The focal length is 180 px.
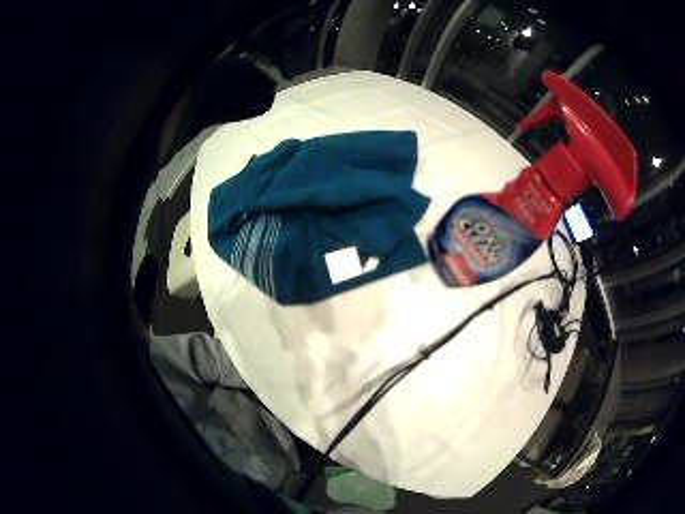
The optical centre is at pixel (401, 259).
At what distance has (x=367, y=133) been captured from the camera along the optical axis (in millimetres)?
255

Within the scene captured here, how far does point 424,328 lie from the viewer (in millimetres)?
214

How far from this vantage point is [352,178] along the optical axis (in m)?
0.24

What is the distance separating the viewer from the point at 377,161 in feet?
0.85

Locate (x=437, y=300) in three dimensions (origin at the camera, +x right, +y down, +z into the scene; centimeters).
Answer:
(4.9, 5.6, 23.0)

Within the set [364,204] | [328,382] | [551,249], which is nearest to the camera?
[328,382]

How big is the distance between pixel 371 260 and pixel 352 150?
0.605 ft

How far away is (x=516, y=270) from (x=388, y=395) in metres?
0.29

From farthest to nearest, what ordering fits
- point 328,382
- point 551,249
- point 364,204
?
point 551,249, point 364,204, point 328,382

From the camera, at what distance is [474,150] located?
370 mm

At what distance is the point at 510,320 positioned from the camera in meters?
0.25

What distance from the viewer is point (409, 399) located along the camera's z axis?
17.9 centimetres

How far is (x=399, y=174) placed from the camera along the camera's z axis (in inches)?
10.76

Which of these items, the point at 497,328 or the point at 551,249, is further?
the point at 551,249

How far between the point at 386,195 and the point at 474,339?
24.7cm

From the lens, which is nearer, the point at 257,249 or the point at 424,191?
the point at 257,249

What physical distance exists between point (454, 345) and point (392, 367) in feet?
0.30

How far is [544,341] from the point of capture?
24.1 cm

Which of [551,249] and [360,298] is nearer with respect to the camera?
[360,298]

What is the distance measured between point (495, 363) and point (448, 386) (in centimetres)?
8.8

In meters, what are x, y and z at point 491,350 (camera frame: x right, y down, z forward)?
(0.139, 0.141, 0.226)

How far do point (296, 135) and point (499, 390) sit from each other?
0.63 meters

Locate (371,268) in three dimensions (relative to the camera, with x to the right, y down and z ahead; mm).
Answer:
(-38, 12, 218)
